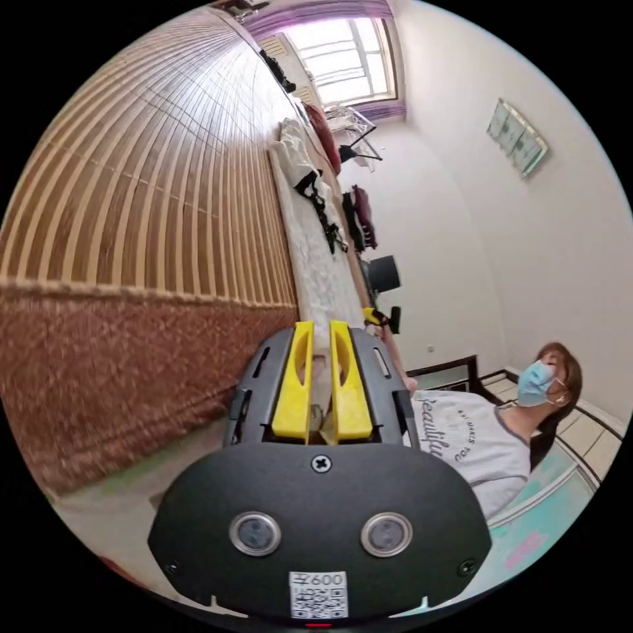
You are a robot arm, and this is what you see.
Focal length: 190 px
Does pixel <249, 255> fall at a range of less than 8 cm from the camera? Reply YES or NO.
NO
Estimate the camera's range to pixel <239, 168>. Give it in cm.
approx. 14.8 cm
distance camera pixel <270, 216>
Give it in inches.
approx. 7.8 in
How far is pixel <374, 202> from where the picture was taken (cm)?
approx. 304.3 cm
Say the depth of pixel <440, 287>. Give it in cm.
approx. 285.1 cm
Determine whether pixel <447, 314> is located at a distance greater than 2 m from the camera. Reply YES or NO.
YES
